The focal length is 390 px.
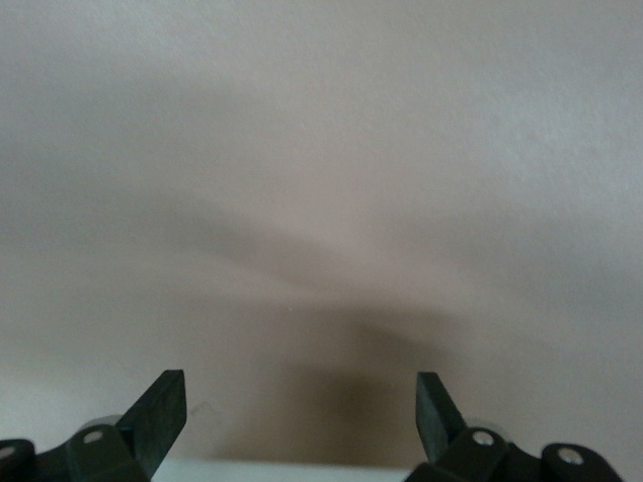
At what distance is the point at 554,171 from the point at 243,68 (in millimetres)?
201

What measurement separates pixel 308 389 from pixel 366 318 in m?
0.08

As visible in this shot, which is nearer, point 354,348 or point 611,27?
point 611,27

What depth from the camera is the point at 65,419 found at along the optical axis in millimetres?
331

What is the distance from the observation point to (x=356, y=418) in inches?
12.06

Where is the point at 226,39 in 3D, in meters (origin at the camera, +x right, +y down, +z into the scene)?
(-0.057, -0.120, 0.234)

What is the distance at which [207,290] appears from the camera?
0.931 feet

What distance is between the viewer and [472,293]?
268 mm

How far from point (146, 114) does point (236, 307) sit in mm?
142

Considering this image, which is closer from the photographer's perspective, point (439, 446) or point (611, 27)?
point (439, 446)

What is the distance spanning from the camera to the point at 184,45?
0.24 metres

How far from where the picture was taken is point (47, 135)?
260mm

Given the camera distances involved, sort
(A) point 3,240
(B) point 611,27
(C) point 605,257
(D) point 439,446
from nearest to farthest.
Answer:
(D) point 439,446 → (B) point 611,27 → (C) point 605,257 → (A) point 3,240

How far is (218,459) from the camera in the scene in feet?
1.08

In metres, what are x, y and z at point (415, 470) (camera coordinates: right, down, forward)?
(0.021, 0.051, 0.085)

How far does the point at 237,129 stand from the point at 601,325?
0.917 feet

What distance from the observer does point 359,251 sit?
266 millimetres

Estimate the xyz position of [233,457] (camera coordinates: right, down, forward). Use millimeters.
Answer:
(-75, 183, 328)

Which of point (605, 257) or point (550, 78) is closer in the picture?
point (550, 78)

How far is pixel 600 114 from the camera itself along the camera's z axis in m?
0.23

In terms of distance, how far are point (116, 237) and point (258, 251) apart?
0.10m

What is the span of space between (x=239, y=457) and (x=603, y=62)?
1.248 ft

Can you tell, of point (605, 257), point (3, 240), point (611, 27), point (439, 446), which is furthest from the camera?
point (3, 240)
